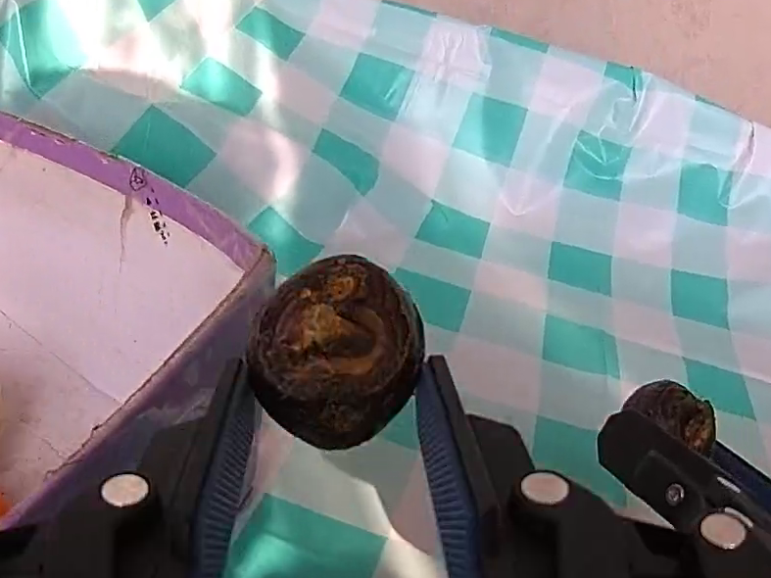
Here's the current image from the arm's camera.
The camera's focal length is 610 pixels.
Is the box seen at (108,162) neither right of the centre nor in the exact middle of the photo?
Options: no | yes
yes
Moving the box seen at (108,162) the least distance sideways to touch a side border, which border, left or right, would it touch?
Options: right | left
left
